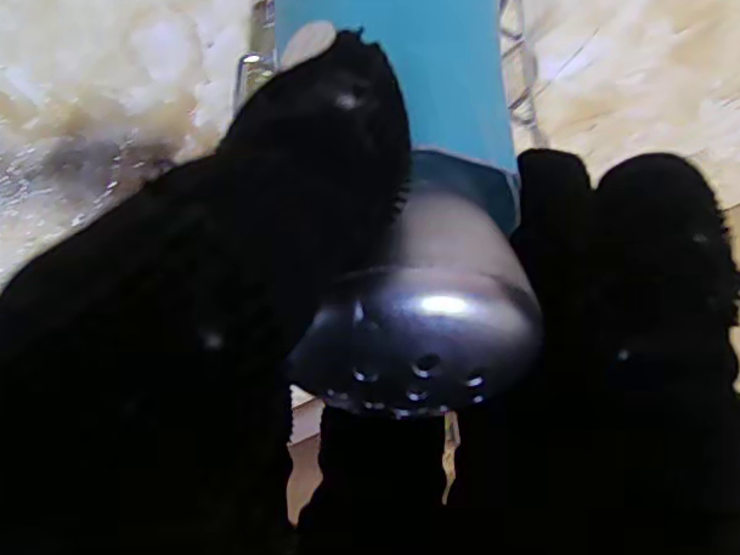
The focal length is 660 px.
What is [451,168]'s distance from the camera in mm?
116

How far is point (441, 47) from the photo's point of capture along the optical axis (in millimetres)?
123

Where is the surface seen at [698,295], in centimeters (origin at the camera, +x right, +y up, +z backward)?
(5.0, -0.3, -10.3)

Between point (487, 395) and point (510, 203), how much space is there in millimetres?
35

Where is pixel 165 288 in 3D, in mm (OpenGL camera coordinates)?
(-20, -1, -65)

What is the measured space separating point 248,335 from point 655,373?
0.218ft

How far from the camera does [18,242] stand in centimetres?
44.5

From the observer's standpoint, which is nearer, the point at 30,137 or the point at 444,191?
the point at 444,191

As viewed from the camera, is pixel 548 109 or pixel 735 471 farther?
pixel 548 109

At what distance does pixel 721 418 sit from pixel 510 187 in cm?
5.1

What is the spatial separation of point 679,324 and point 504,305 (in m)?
0.027

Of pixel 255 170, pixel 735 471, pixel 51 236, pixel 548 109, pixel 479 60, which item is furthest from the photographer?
pixel 51 236

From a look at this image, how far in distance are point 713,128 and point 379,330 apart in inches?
12.42

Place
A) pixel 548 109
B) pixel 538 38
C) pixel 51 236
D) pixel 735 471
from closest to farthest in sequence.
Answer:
pixel 735 471 → pixel 538 38 → pixel 548 109 → pixel 51 236

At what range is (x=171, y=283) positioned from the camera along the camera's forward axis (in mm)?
65

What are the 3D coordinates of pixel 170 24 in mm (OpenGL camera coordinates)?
(-84, 106, -277)

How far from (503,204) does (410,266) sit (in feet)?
0.101

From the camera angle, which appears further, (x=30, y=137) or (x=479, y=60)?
(x=30, y=137)

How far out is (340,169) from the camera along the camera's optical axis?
88 mm

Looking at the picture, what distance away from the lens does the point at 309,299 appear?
80 millimetres

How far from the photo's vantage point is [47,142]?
34.6cm

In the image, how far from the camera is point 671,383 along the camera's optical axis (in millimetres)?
103

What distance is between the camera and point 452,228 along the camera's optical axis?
0.341ft
